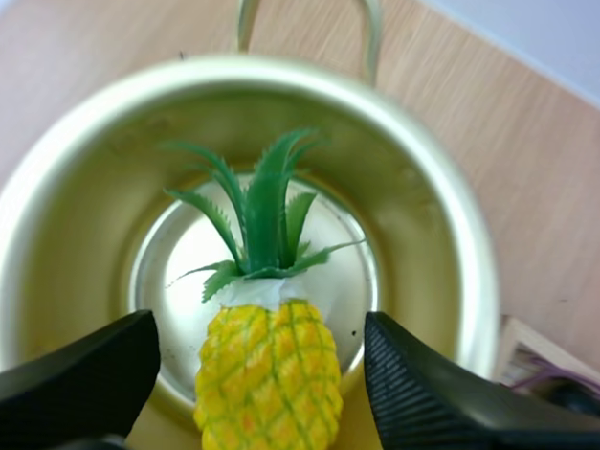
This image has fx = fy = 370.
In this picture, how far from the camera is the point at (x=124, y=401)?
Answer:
About 96 mm from the camera.
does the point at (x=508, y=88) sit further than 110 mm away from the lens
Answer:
yes
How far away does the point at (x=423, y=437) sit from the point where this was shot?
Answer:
It's 71 mm away.
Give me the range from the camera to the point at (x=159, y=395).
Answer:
It's 182 mm away.
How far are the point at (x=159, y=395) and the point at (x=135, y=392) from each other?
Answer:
92 mm
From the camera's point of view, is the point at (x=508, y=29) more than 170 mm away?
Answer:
yes
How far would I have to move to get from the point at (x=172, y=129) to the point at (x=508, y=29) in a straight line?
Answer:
256 mm or so.
